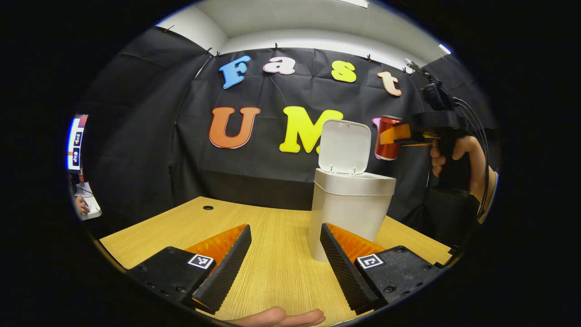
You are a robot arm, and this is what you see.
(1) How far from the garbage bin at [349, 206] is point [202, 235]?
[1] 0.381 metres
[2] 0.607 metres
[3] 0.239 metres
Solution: [1]
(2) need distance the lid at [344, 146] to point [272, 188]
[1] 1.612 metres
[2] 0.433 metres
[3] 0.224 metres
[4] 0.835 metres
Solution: [2]
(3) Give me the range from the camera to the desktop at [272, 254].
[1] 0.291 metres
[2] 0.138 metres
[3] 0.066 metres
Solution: [1]
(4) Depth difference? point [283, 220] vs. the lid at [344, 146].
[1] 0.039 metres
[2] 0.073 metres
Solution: [2]
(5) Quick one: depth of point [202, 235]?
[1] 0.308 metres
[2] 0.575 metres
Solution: [1]
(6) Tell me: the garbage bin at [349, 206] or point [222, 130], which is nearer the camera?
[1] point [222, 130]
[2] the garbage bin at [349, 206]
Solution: [2]
